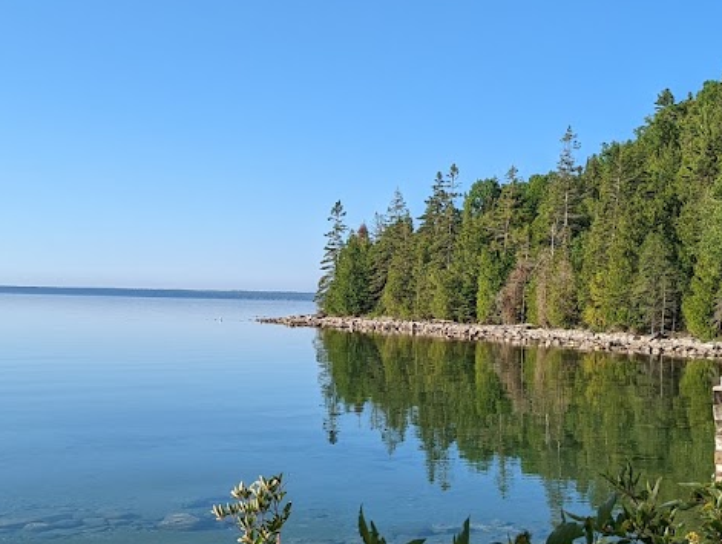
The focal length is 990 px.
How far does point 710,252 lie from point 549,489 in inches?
1990

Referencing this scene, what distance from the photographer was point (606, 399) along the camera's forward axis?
38.3 meters

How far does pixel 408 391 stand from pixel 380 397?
273 centimetres

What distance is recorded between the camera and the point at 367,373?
5261cm

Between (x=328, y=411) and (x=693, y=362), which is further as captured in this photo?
(x=693, y=362)

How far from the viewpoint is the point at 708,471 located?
70.1ft

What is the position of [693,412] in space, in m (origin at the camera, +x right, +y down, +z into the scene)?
(11.08, 4.74, 33.21)

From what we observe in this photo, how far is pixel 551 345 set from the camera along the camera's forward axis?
7764 centimetres

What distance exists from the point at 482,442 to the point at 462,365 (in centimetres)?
3057

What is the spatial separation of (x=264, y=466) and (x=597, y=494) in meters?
7.99

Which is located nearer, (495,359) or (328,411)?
(328,411)

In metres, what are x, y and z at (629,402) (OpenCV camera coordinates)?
(10.00, 4.90, 37.11)

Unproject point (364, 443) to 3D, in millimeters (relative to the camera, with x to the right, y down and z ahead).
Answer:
(82, 4836, 27626)

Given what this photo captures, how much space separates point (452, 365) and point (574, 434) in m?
29.5

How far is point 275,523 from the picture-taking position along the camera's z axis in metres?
3.75

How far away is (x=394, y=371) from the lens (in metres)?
53.7

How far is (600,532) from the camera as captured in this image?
90.2 inches

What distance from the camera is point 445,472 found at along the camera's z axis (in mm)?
23016

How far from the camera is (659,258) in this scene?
244ft
